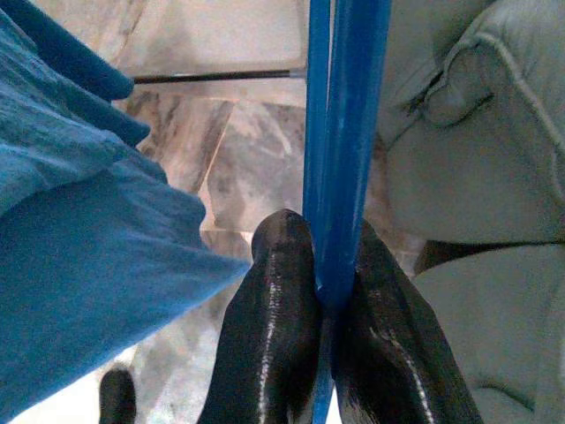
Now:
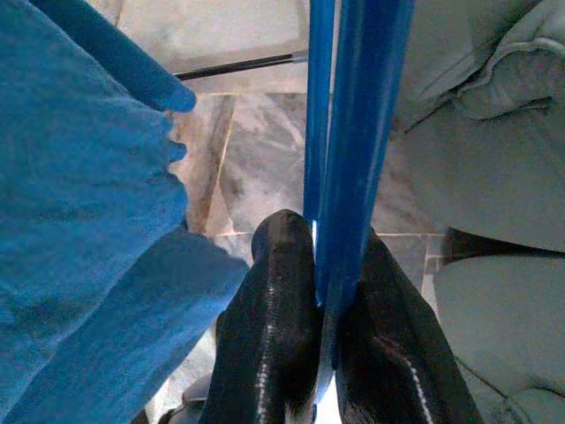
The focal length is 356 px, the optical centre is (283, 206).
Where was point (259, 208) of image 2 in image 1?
[243, 208]
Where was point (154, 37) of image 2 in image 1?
[167, 42]
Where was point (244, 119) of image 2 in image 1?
[239, 124]
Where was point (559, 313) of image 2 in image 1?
[500, 301]
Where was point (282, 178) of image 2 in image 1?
[268, 183]
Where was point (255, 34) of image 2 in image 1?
[259, 49]
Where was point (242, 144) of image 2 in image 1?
[234, 146]
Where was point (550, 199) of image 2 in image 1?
[494, 189]
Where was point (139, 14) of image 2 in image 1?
[155, 20]
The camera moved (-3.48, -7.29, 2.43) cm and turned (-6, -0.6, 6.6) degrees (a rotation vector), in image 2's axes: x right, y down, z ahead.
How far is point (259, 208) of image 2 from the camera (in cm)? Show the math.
Same point in image 1: (243, 208)
Lens distortion: small
Corrected for the turn = (243, 208) rotated by (6, 0.6, -6.6) degrees = (245, 175)
Shift in y = 175 − 208 = -33 px
Pixels from centre = 175 − 206 = -31 px
Depth = (focal length × move down − pixels from centre × move ahead) / shift = (356 × (-7.29) − (-31) × 2.43) / (-33) = (-2595.24 − (-75.33)) / (-33) = -2519.91 / (-33) = 76.4 cm
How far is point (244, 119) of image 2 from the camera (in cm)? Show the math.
Same point in image 1: (239, 124)
Lens distortion: small
Corrected for the turn = (239, 124) rotated by (6, 0.6, -6.6) degrees = (230, 89)
Shift in y = 89 − 119 = -30 px
Pixels from centre = 89 − 206 = -117 px
Depth = (focal length × move down − pixels from centre × move ahead) / shift = (356 × (-7.29) − (-117) × 2.43) / (-30) = (-2595.24 − (-284.31)) / (-30) = -2310.93 / (-30) = 77.0 cm
